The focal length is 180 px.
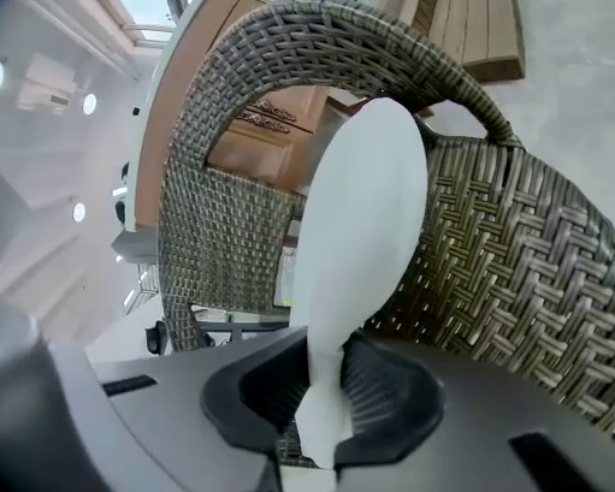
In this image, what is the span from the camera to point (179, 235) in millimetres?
321

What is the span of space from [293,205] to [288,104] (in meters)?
0.249

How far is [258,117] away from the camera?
0.342 meters

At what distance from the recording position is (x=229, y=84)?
16.0 cm

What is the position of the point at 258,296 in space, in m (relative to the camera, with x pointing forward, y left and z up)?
(0.358, 0.100, -0.101)

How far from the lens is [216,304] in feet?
1.131

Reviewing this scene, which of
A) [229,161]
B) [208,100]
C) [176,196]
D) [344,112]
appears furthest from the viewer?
[344,112]

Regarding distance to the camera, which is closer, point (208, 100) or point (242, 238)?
point (208, 100)

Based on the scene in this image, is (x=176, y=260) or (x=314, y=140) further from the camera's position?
(x=314, y=140)

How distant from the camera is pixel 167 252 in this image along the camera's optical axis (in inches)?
12.85

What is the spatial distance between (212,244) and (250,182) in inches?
5.43

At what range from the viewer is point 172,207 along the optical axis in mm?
306

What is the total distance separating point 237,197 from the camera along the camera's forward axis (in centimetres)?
30.1

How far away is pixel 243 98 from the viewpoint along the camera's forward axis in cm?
17.6

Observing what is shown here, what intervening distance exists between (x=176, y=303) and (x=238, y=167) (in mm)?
312

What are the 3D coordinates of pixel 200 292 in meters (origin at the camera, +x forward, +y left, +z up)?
(0.339, 0.215, -0.093)

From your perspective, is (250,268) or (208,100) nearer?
(208,100)

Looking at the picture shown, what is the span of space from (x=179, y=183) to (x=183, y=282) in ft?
0.617

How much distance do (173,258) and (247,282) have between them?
0.157 meters

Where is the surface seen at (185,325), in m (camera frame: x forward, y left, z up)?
(0.324, 0.248, -0.159)

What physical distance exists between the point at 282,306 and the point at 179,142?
0.351 meters

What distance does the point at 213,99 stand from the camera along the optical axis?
18.0cm

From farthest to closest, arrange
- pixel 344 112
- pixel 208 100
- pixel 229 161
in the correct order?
1. pixel 344 112
2. pixel 229 161
3. pixel 208 100
